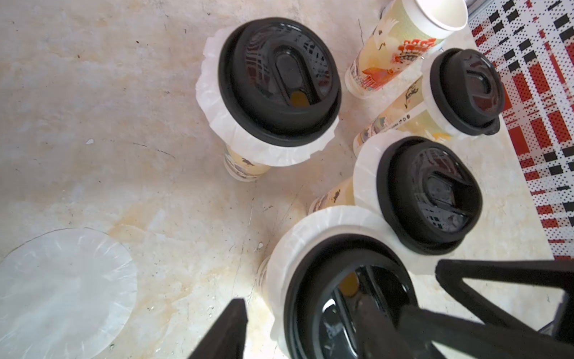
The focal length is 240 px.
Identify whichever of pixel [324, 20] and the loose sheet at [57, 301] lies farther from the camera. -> pixel [324, 20]
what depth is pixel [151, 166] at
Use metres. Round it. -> 0.30
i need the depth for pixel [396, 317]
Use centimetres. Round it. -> 14
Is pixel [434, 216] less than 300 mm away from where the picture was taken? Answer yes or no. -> yes
